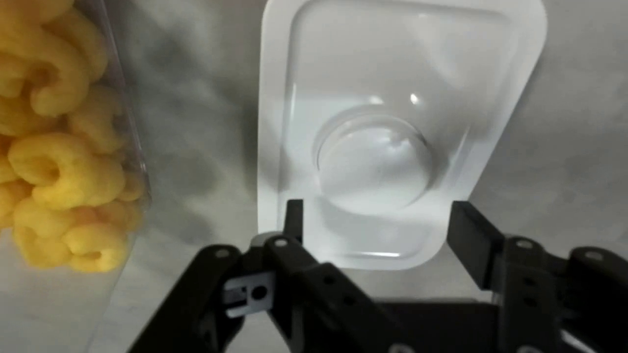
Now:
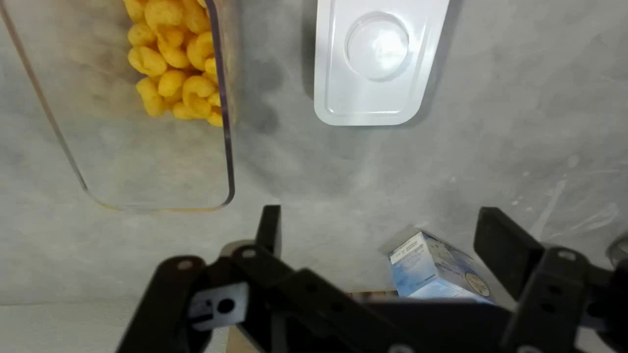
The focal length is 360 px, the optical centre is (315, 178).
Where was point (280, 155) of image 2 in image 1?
hidden
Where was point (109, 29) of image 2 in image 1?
out of view
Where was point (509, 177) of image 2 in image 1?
hidden
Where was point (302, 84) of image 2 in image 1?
[247, 190]
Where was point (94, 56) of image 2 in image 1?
out of view
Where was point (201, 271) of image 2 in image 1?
on the gripper
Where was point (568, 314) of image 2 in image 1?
on the gripper
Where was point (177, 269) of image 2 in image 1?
on the gripper
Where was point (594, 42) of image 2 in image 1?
out of view
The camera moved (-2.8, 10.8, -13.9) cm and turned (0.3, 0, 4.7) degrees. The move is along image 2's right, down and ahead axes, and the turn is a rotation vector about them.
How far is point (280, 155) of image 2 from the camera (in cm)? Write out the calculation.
In image 1: hidden, so can't triangulate
Estimated depth ≈ 42.6 cm
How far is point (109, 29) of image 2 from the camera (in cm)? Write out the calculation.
In image 1: out of view, so can't triangulate
Estimated depth ≈ 32.0 cm
